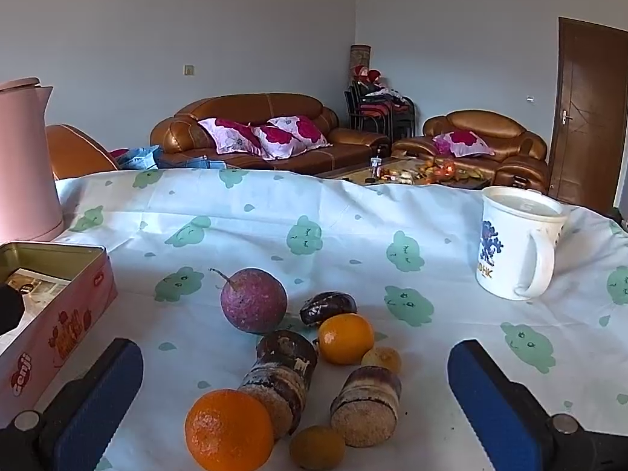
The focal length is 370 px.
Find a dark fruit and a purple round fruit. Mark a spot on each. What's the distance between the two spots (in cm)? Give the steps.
Dark fruit: pixel (324, 305), depth ≈ 27.4 cm
Purple round fruit: pixel (254, 297), depth ≈ 26.7 cm
Gap across the image ≈ 5.2 cm
Depth gap = 27.4 - 26.7 = 0.7 cm
Distance = sqrt(gap across the image^2 + depth gap^2) = sqrt(5.2^2 + 0.7^2) = 5.2 cm
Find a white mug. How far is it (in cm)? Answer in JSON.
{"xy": [523, 224], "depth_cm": 29.5}
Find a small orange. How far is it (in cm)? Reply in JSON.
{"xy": [227, 425], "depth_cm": 16.0}
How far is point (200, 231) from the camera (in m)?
0.458
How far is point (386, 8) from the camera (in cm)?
394.6
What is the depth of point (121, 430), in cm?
18.5
